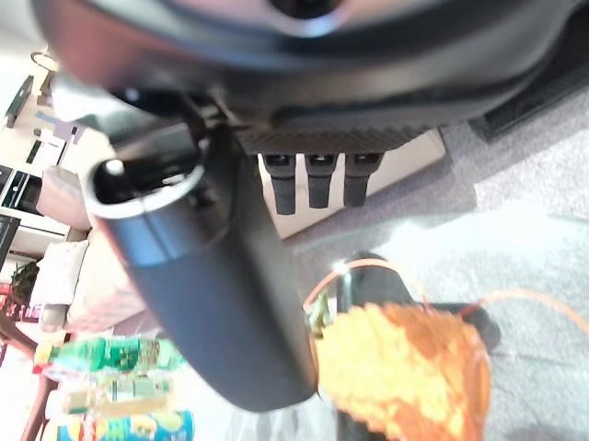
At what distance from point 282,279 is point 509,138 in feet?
2.151

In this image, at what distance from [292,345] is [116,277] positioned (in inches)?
52.38

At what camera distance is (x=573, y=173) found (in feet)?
1.490

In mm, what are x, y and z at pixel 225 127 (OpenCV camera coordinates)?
(-14, -22, 59)

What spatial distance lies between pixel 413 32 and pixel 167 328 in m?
0.072

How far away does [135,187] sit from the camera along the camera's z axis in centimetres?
5.4

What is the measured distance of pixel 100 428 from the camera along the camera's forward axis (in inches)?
15.51

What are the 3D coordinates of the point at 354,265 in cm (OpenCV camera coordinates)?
(7.6, 4.4, 33.9)

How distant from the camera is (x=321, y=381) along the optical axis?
0.218 meters

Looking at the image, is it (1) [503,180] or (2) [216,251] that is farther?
(1) [503,180]

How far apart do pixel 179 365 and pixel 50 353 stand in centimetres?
19.9

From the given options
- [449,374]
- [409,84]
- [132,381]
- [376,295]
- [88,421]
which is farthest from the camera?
[132,381]

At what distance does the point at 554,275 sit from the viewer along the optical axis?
0.204m

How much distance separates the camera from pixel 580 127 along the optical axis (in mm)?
462

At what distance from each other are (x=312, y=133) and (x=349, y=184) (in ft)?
0.220

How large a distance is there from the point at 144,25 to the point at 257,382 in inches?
3.09

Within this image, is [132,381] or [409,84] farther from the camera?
[132,381]

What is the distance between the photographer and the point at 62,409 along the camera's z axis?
0.414 metres

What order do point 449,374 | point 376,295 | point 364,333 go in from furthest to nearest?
1. point 376,295
2. point 364,333
3. point 449,374

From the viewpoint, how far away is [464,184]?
0.571 m

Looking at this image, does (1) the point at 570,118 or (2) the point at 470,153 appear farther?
(2) the point at 470,153

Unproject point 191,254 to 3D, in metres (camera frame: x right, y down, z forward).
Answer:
(-0.018, 0.004, 0.051)

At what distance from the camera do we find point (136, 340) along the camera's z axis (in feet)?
1.625
